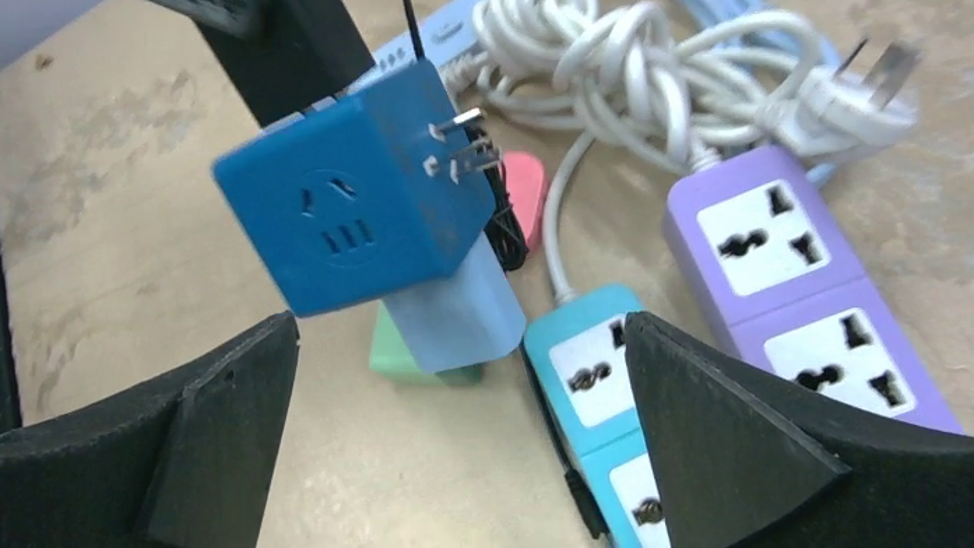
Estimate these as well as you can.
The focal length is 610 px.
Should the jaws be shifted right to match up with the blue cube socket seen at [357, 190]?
No

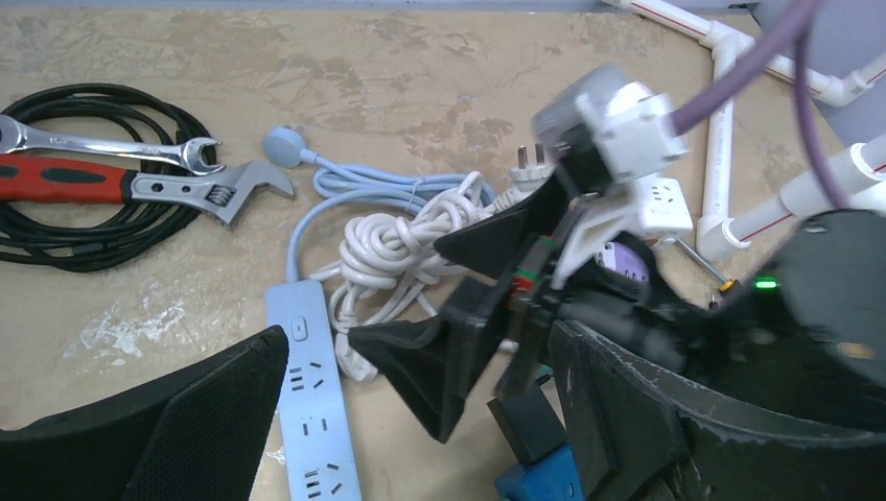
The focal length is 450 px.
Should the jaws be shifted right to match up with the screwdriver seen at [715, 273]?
Yes

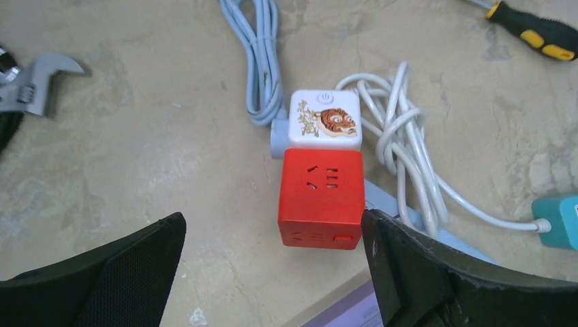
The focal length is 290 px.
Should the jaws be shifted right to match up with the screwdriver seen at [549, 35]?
Yes

